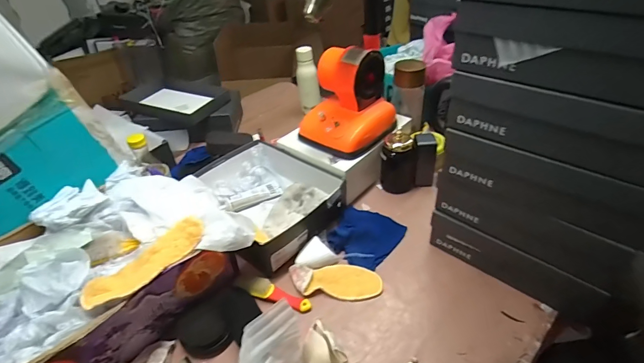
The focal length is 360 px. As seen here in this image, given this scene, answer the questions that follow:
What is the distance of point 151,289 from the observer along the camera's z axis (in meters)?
0.58

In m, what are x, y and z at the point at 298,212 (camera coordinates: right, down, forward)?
(-0.054, 0.072, 0.836)

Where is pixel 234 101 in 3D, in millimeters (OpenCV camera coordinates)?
(-292, -267, 1213)

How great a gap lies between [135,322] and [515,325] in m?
0.64

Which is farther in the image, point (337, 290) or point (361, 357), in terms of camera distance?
point (337, 290)

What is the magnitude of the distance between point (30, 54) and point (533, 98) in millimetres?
771

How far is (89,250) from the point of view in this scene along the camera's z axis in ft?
1.99

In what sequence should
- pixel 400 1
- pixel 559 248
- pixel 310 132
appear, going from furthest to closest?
pixel 400 1, pixel 310 132, pixel 559 248

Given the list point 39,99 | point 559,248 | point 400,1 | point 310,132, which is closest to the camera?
point 559,248

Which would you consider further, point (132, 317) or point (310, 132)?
point (310, 132)

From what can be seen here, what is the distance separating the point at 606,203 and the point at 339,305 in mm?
445

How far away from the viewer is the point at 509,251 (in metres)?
0.64

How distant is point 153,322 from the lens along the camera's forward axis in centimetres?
61.5

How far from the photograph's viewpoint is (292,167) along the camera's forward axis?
97.8 centimetres

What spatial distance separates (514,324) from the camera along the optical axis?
0.63m

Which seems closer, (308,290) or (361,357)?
(361,357)

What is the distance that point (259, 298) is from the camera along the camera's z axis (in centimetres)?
68.4

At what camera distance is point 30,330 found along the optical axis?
50.6cm

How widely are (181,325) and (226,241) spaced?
0.17 metres

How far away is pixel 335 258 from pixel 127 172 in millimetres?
477

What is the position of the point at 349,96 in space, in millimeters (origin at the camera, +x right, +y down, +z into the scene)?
(64, -195, 839)

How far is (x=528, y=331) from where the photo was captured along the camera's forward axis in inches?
24.34

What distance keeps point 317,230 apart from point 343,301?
0.574 feet
